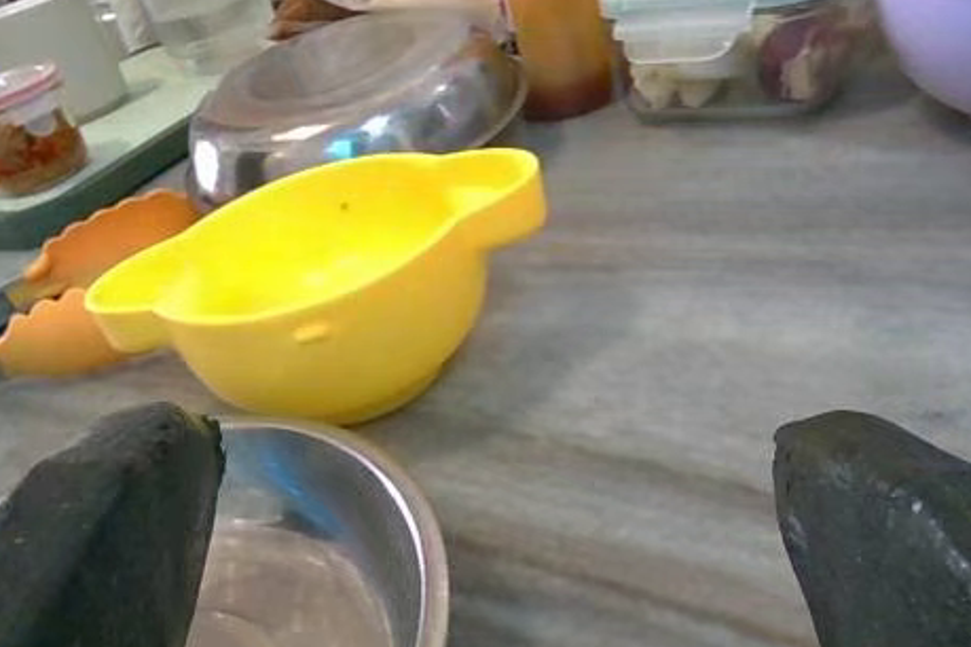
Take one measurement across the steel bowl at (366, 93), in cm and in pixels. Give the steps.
Real size ≈ 15.7 cm
Edges: (190, 135), (514, 59)
Size in pixels = √((514 - 190)² + (135 - 59)²) = 333 px
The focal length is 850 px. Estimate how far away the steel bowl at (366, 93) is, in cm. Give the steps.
Depth = focal length × real size / size in pixels = 850 × 15.7 / 333 = 40.1 cm
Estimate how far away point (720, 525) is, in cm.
19.7
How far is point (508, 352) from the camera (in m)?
0.280
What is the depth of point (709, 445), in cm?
21.9
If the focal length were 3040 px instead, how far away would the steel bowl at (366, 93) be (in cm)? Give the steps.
Depth = focal length × real size / size in pixels = 3040 × 15.7 / 333 = 143.3 cm
